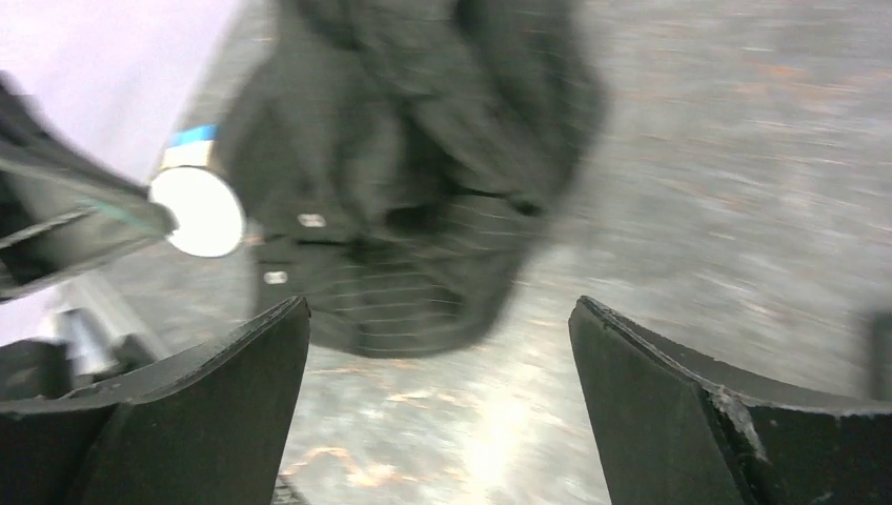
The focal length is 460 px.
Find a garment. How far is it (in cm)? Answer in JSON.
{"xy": [410, 125], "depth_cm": 29.1}
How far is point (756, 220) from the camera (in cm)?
25.3
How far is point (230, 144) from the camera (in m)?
0.381
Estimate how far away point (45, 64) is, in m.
0.537
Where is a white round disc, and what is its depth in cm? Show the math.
Position in the image: (187, 188)
Endpoints: (179, 167), (219, 256)
Size in pixels = √((219 − 179)² + (256 − 167)²) = 98 px
True size ≈ 4.1 cm
Distance from the camera = focal length × true size / size in pixels = 460 × 4.1 / 98 = 19.2 cm
